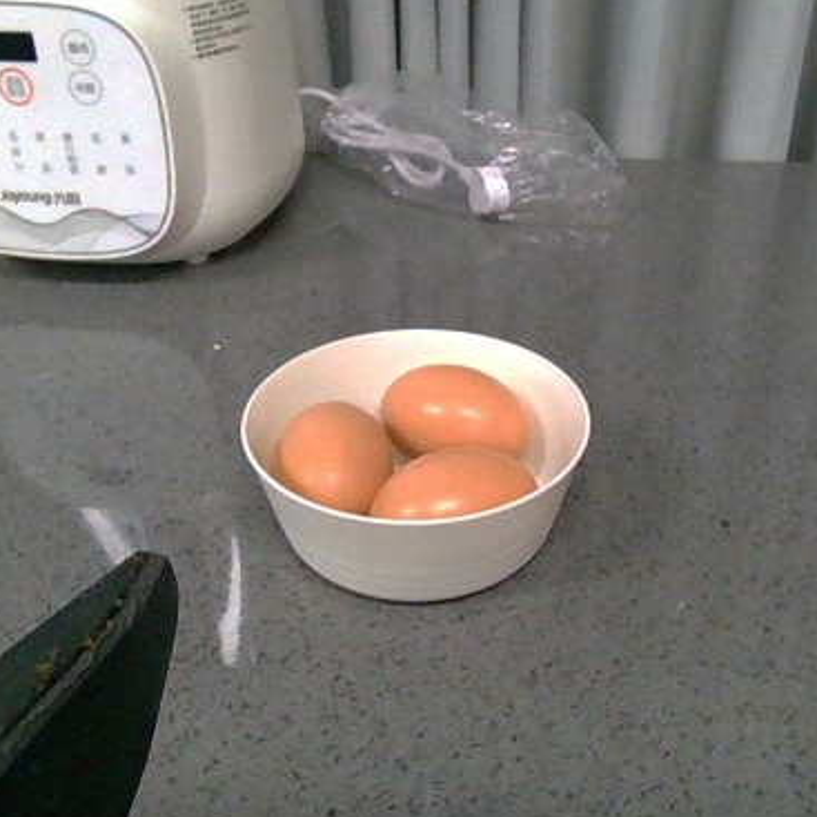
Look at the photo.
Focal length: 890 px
Query: Does the top egg at (441, 406) lie left or right of the jaws? Tell me briefly.
Result: Left, no doubt.
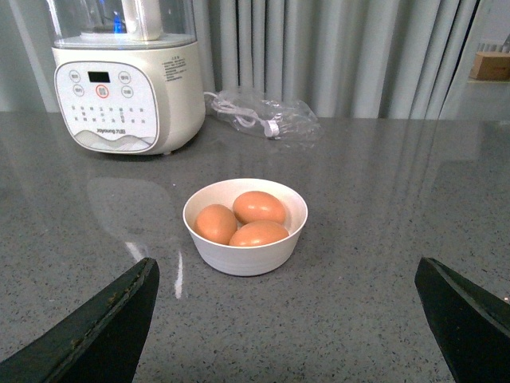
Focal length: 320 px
Query: Does the top egg at (253, 205) lie left or right of the jaws? Tell me briefly.
Result: Left, no doubt.
